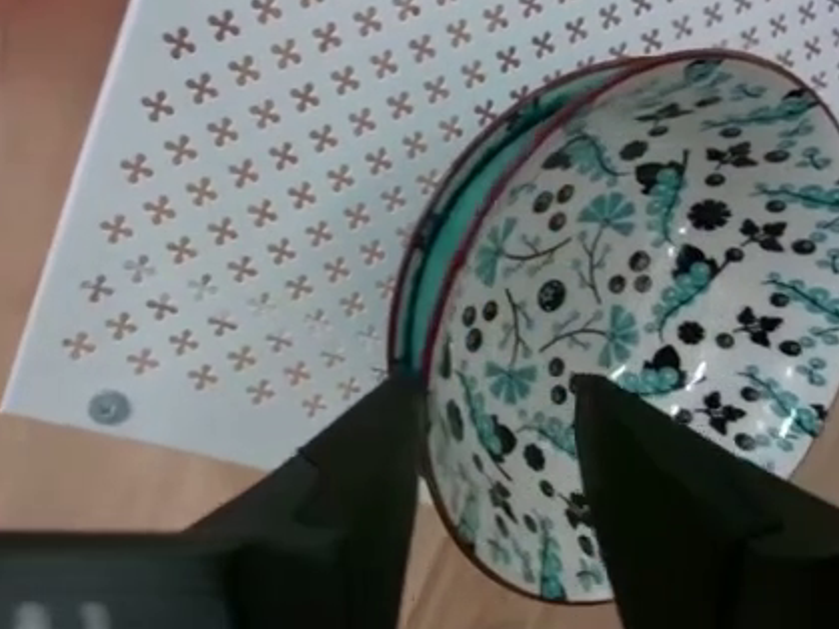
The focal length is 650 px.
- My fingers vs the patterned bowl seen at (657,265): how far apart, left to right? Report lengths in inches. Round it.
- 2 inches right.
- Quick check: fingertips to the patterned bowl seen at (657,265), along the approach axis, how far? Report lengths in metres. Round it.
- 0.08 metres.
